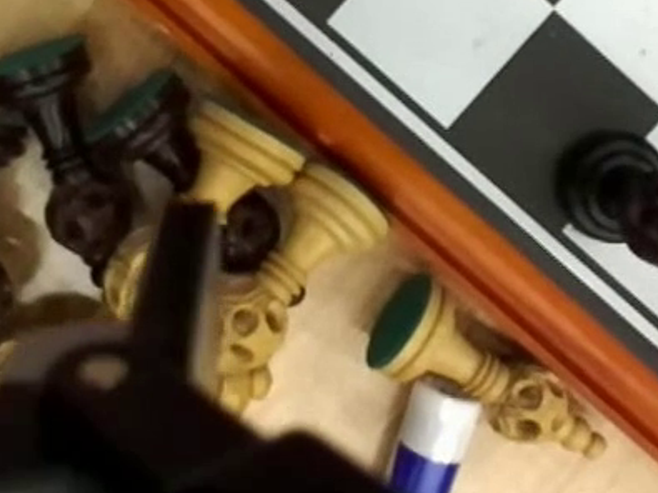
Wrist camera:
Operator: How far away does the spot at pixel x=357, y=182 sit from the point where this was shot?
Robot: The spot at pixel x=357, y=182 sits about 30.4 cm away.
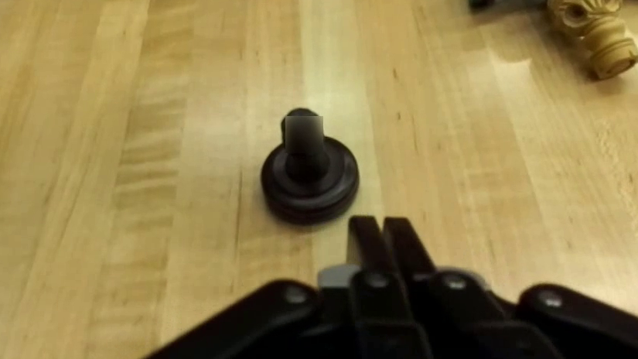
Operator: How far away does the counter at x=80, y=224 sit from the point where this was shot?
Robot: The counter at x=80, y=224 sits about 21.7 cm away.
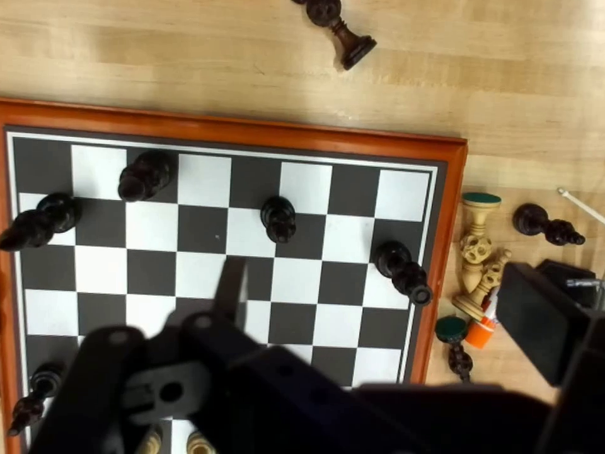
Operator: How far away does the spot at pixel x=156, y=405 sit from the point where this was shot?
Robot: The spot at pixel x=156, y=405 sits about 10.9 cm away.
